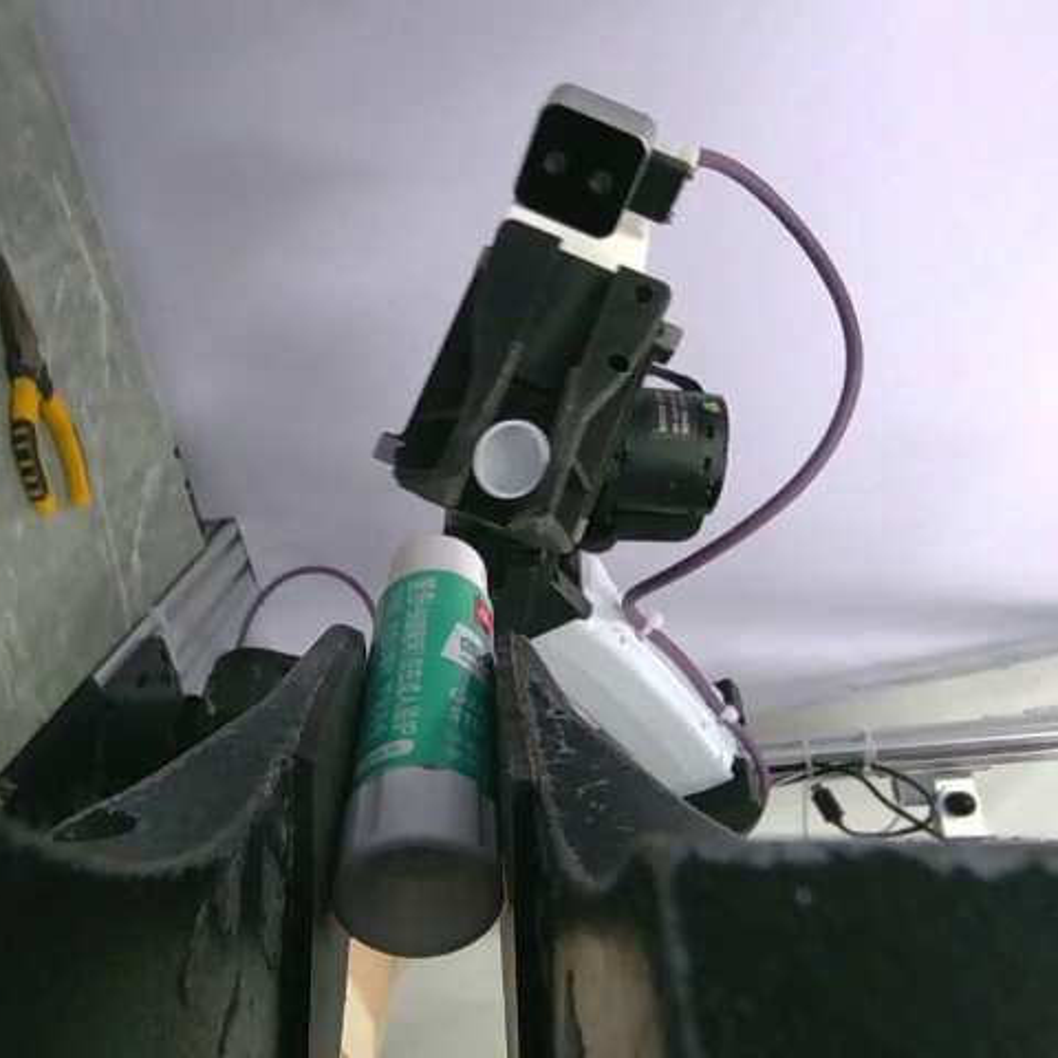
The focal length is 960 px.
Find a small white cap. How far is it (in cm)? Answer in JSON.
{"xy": [512, 457], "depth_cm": 31.1}
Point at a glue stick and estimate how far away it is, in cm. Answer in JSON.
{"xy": [419, 871], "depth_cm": 10.4}
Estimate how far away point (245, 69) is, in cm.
72.3
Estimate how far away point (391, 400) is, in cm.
81.7
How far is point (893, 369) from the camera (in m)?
0.797
